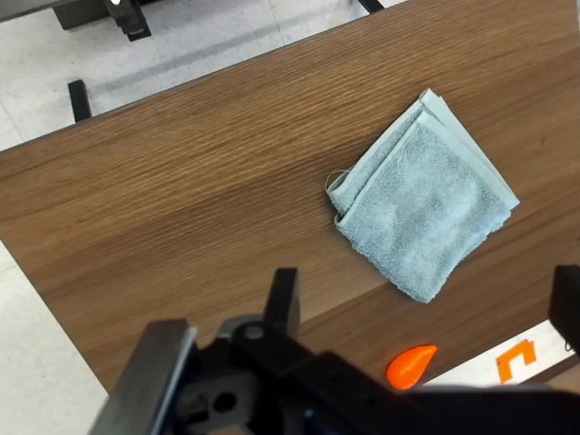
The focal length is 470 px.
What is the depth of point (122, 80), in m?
1.039
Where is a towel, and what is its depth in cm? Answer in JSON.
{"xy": [430, 204], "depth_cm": 53.3}
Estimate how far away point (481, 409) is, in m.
0.090
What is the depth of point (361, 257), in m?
0.553
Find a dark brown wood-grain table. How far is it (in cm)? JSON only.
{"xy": [182, 192], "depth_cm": 46.6}
